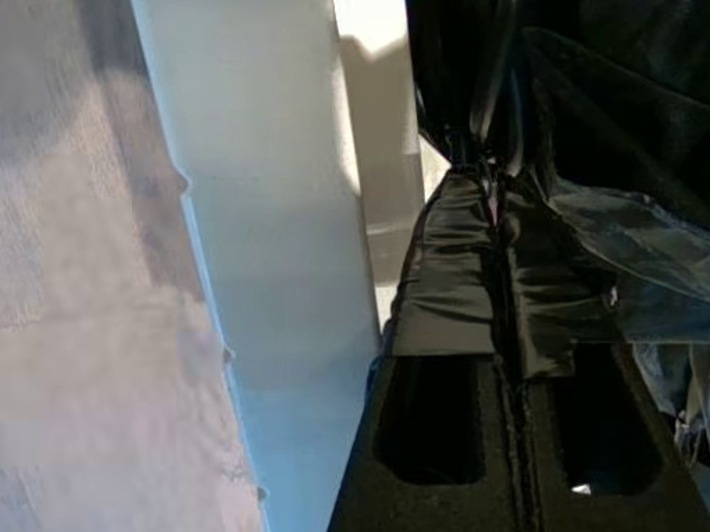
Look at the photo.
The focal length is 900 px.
> the depth at the spot at (97, 68)? Report lengths in inches.
19.7 inches
> the depth at the spot at (110, 63)? Report lengths in inches.
19.6 inches
> the depth at the spot at (54, 131)? Report lengths in inches.
20.3 inches
> the depth at the spot at (114, 189)? Report lengths in inches.
21.0 inches
> the depth at the spot at (13, 293)? Report lengths in inches.
22.1 inches
> the depth at the spot at (177, 441)? Report lengths in inches.
24.6 inches
